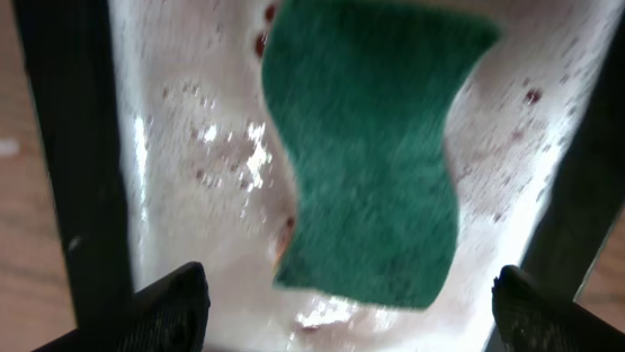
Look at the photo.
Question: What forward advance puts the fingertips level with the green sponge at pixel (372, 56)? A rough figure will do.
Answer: 2 in in the pointing direction.

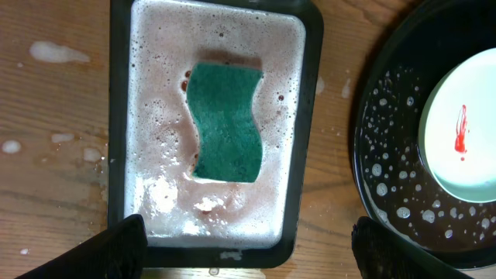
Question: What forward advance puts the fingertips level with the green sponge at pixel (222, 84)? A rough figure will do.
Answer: 7 in in the pointing direction.

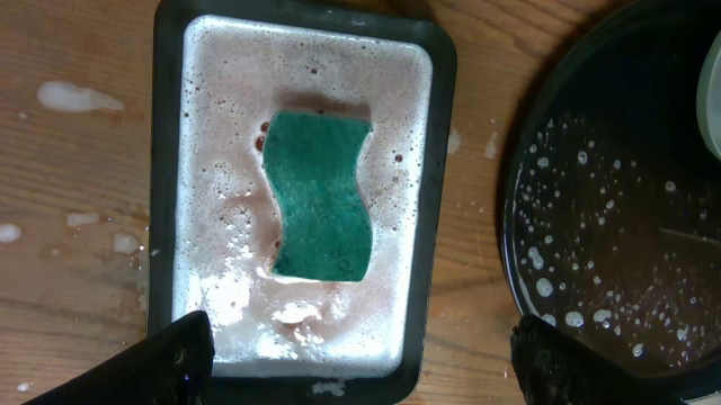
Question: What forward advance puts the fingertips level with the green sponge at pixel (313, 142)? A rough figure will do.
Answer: 7 in in the pointing direction.

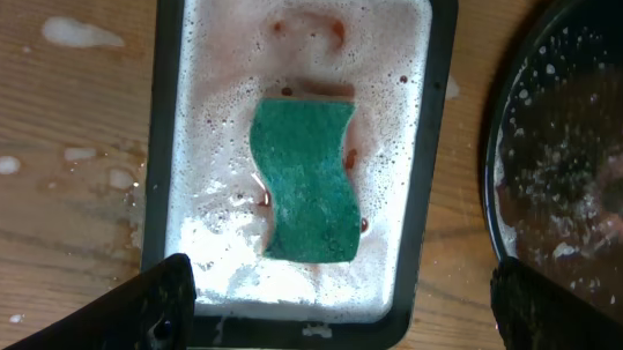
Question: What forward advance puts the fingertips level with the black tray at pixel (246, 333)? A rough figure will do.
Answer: 4 in in the pointing direction.

